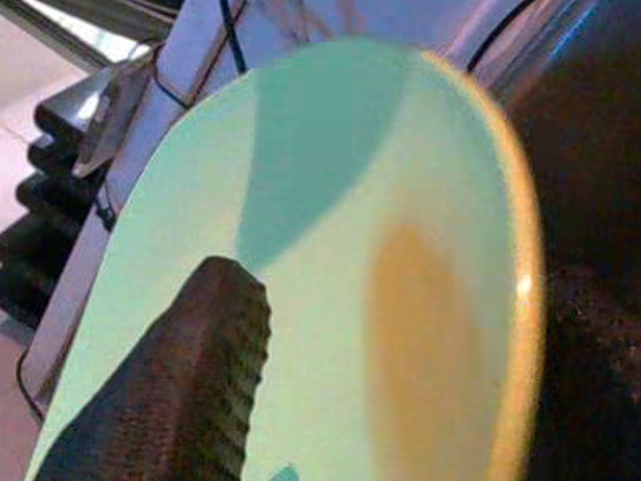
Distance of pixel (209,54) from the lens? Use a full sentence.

In camera coordinates, pixel (209,54) has a depth of 55.7 cm.

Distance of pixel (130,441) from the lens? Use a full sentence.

In camera coordinates, pixel (130,441) has a depth of 6.4 cm.

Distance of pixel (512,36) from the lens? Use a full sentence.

In camera coordinates, pixel (512,36) has a depth of 46.9 cm.

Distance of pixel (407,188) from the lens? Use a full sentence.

In camera coordinates, pixel (407,188) has a depth of 14.1 cm.

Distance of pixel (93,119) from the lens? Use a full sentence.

In camera coordinates, pixel (93,119) has a depth of 58.3 cm.

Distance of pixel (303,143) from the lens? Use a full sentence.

In camera coordinates, pixel (303,143) has a depth of 18.0 cm.

